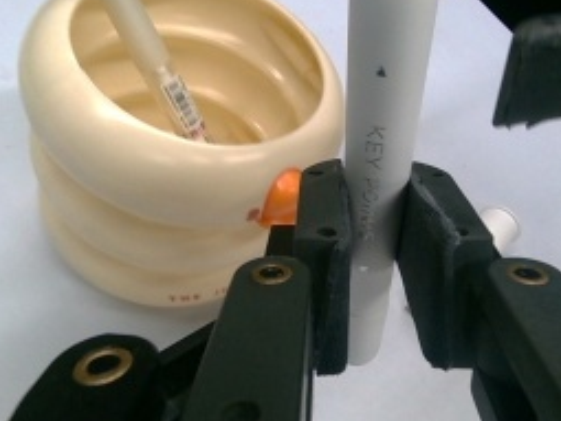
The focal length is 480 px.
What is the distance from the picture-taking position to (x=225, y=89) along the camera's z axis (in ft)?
0.695

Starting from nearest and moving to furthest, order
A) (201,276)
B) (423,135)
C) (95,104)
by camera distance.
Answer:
(95,104) → (201,276) → (423,135)

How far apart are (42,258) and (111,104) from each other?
0.331ft

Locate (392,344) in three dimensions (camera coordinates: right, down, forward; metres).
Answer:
(0.055, 0.065, 0.229)

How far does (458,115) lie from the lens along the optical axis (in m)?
0.343

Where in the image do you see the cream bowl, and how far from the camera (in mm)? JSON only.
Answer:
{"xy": [181, 155], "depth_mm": 130}

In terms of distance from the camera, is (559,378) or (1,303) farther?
(1,303)

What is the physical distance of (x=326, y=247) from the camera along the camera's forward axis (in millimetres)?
78

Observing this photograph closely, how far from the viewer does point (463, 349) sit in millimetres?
78

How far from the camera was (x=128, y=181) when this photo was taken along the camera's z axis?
0.133 m

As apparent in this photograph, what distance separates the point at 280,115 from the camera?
0.201 metres

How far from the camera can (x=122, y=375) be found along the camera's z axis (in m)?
0.061

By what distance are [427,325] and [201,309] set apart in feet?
0.474

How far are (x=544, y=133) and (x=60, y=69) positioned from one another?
1.195ft

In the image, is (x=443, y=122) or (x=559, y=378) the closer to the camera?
(x=559, y=378)

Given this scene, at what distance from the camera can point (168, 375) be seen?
0.216ft

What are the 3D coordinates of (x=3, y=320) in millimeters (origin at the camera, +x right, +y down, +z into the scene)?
(-100, 40, 188)

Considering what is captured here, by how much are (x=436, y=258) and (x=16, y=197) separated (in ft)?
0.633
